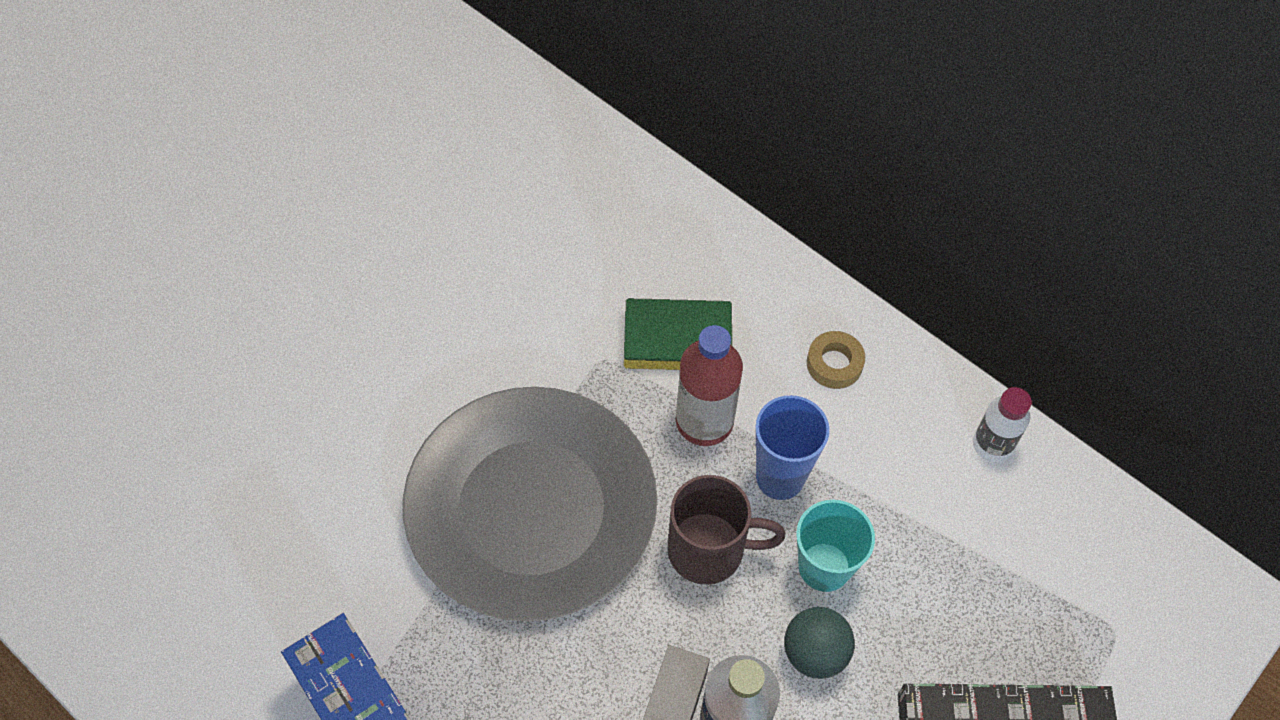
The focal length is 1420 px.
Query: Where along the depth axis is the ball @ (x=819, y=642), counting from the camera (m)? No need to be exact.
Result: ~1.3 m
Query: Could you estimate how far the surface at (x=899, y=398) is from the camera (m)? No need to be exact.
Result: ~1.5 m
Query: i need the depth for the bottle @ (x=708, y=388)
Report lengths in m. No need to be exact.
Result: ~1.4 m
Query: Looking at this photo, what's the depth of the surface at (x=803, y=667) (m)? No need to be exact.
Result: ~1.3 m
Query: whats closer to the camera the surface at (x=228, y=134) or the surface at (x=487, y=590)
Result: the surface at (x=487, y=590)
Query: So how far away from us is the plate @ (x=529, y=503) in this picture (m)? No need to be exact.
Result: ~1.4 m
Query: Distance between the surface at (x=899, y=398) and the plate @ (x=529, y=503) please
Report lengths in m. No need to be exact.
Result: ~0.4 m
